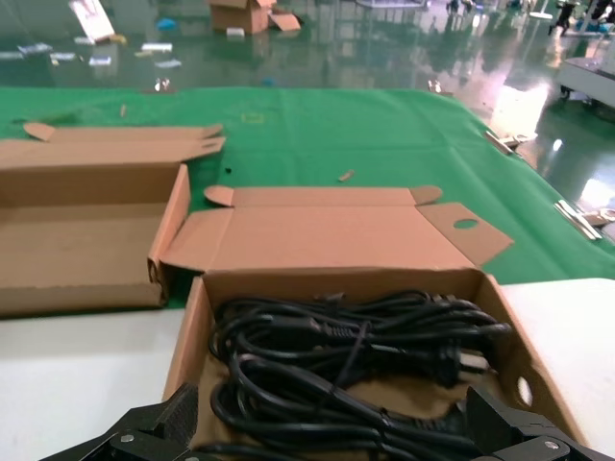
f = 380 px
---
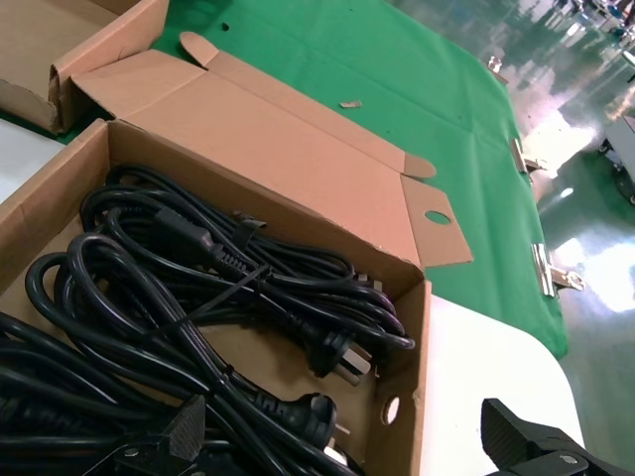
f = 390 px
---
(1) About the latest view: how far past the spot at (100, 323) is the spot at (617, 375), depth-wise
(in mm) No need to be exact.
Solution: ~1570 millimeters
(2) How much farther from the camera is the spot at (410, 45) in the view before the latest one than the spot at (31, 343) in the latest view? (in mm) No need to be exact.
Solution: 4088 millimeters
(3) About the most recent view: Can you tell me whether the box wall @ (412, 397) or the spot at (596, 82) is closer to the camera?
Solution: the box wall @ (412, 397)
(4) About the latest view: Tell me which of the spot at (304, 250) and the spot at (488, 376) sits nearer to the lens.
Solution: the spot at (304, 250)
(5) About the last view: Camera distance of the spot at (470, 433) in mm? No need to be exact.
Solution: ~295 millimeters
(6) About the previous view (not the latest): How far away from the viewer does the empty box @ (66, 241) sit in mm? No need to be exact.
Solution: ~415 millimeters
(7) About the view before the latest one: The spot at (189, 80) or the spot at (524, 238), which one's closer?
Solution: the spot at (524, 238)
